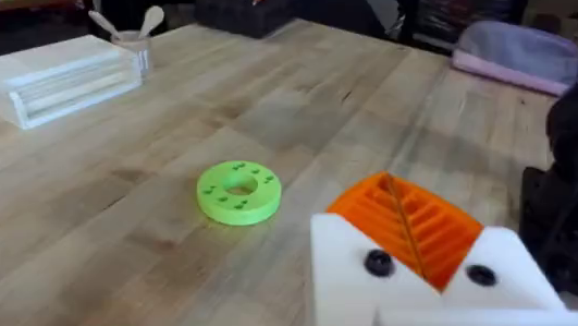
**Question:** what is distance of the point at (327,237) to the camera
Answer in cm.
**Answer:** About 12.3cm

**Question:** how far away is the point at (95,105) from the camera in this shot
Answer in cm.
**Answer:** About 57.3cm

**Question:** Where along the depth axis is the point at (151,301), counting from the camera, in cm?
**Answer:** About 32.3cm

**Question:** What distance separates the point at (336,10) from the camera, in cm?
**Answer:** About 194.7cm

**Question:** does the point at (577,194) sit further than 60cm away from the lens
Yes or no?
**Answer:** No

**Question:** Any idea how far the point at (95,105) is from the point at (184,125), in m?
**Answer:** About 0.140m

